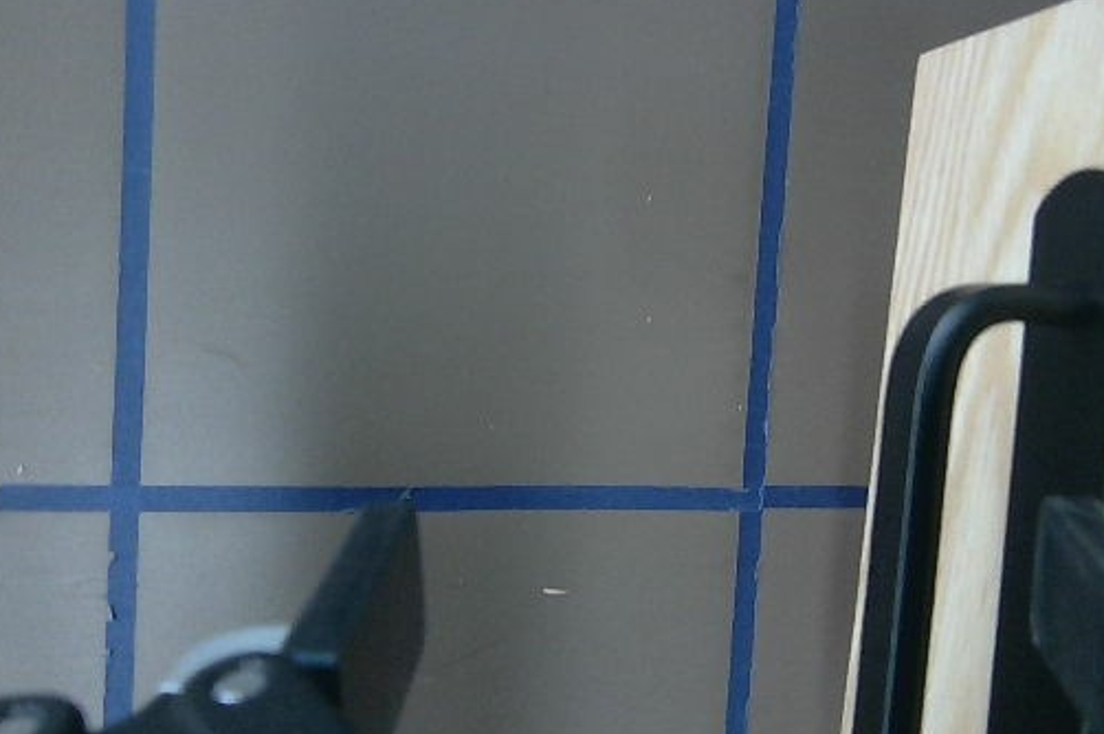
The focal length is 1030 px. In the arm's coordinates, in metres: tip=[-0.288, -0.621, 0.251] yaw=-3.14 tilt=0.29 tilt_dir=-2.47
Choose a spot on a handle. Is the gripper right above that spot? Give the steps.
Handle: pixel (922, 594)
Going straight down, the gripper lands at: (552, 366)
Offset right in the image ≈ 0.039 m
Offset up in the image ≈ -0.017 m
Image right, in the arm's axes = (cos(yaw), sin(yaw)) = (cos(-3.14), sin(-3.14)) = (-1.000, -0.002)
Image up, in the arm's axes = (-sin(yaw), cos(yaw)) = (0.002, -1.000)
Move = offset right × image right + offset up × image up = 0.039 × (-1.000, -0.002) + (-0.017) × (0.002, -1.000) = (-0.039, 0.017) m
Goal = tip + move = (-0.288, -0.621) + (-0.039, 0.017) = (-0.327, -0.604) m
Distance to move = √((-0.039)² + 0.017²) = 0.043 m
Lined up (within 0.02 m)? 0.043 ≥ 0.02, so no
